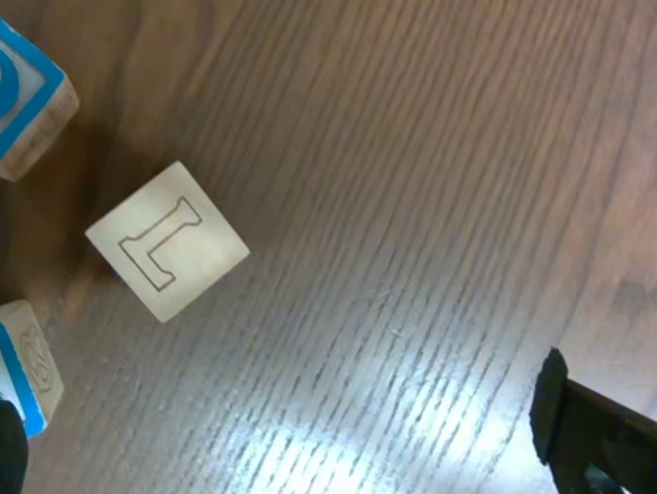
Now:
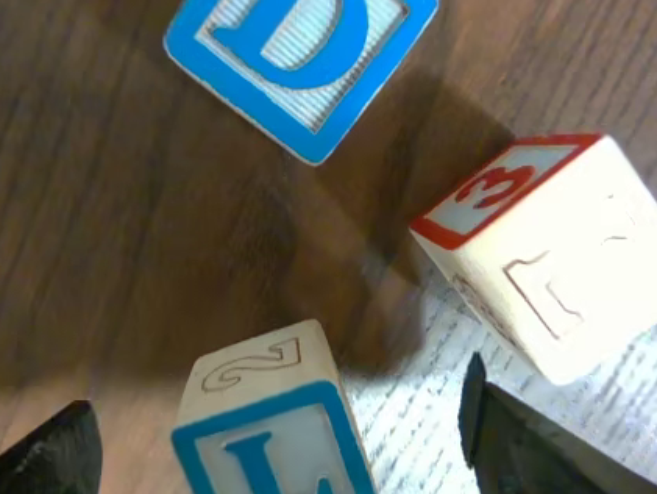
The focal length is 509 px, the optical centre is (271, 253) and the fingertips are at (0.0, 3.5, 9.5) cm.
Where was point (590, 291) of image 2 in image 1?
[177, 258]
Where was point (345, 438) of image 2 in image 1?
[12, 362]
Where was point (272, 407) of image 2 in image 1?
out of view
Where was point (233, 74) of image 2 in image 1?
out of view
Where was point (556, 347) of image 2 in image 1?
[158, 296]
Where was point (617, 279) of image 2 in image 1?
[192, 250]
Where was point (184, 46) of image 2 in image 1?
out of view
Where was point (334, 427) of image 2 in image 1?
[3, 355]
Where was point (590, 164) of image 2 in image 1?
[168, 178]
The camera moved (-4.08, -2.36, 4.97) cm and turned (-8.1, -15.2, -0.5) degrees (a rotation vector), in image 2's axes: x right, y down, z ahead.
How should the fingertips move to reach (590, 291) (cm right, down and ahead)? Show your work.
Same point in image 1: (177, 258)
Lens distortion: small
Without the rotation = (177, 258) rotated by (8.1, 15.2, 0.5) degrees = (313, 185)
Shift in x = 313 − 590 = -277 px
Pixels from centre = 313 − 271 = 42 px
Depth = (focal length × move right − pixels from centre × move ahead) ÷ shift = (509 × (-4.08) − 42 × 4.97) ÷ (-277) = (-2076.72 − 208.74) ÷ (-277) = -2285.46 ÷ (-277) = 8.3 cm
Right of the camera = (x − centre x) × depth ÷ focal length = (590 − 271) × 8.3 ÷ 509 = 5.2 cm
Down from the camera = (y − centre y) × depth ÷ focal length = (291 − 253) × 8.3 ÷ 509 = 0.6 cm
Offset = (right, down, depth) − fingertips = (5.2, 0.6, 8.3) − (0.0, 3.5, 9.5) = (5.2, -2.9, -1.2) cm
If I closed now, would that point be between the fingertips? no
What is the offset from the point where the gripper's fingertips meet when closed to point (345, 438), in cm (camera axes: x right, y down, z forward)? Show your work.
Same point in image 1: (12, 362)
Lens distortion: small
Without the rotation = (12, 362) rotated by (8.1, 15.2, 0.5) degrees = (168, 280)
Shift in x = 168 − 345 = -177 px
Pixels from centre = 168 − 271 = -103 px
Depth = (focal length × move right − pixels from centre × move ahead) ÷ shift = (509 × (-4.08) − (-103) × 4.97) ÷ (-177) = (-2076.72 − (-511.91)) ÷ (-177) = -1564.81 ÷ (-177) = 8.8 cm
Right of the camera = (x − centre x) × depth ÷ focal length = (345 − 271) × 8.8 ÷ 509 = 1.3 cm
Down from the camera = (y − centre y) × depth ÷ focal length = (438 − 253) × 8.8 ÷ 509 = 3.2 cm
Offset = (right, down, depth) − fingertips = (1.3, 3.2, 8.8) − (0.0, 3.5, 9.5) = (1.3, -0.3, -0.7) cm
If I closed now, would that point be between the fingertips? yes
